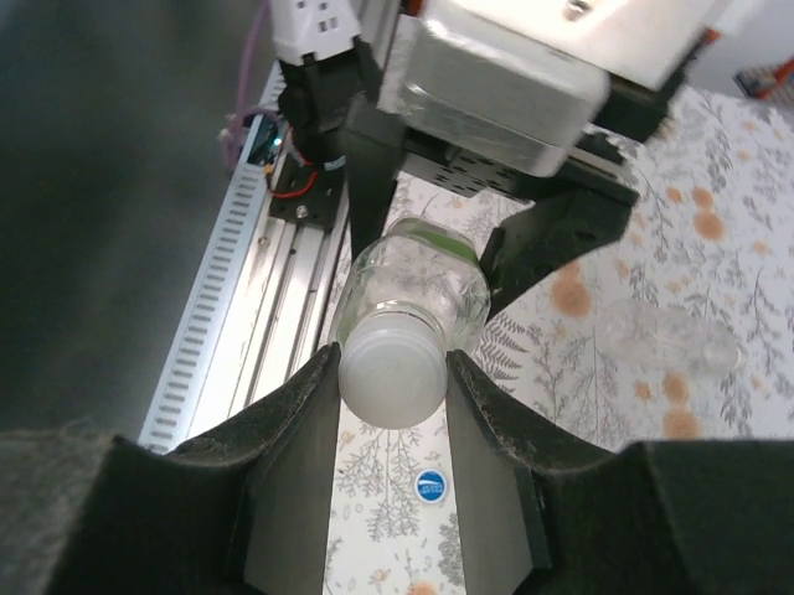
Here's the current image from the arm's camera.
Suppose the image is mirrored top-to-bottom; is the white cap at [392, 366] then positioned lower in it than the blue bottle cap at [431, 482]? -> yes
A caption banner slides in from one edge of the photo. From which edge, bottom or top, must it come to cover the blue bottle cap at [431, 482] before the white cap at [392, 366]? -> bottom
